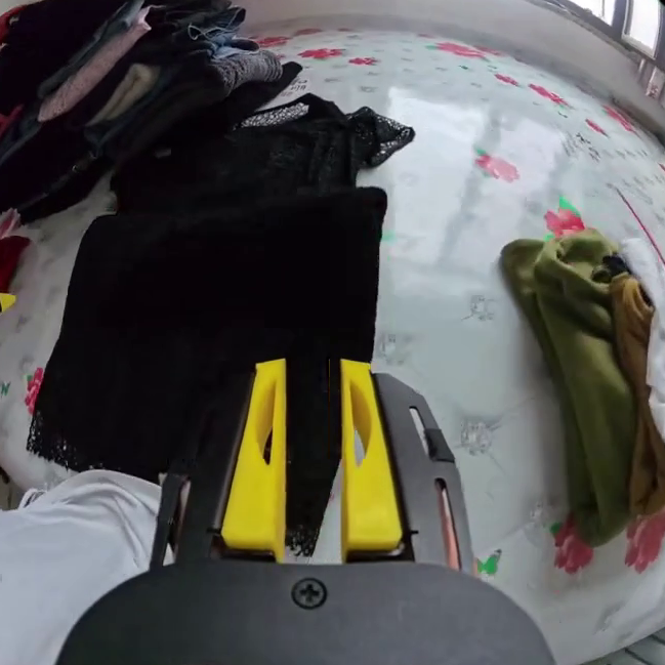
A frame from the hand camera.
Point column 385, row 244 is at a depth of 34.7cm.
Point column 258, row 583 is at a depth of 3.9cm.
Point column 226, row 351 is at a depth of 29.0cm.
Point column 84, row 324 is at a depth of 29.8cm.
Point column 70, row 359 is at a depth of 28.4cm.
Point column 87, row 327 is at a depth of 29.8cm.
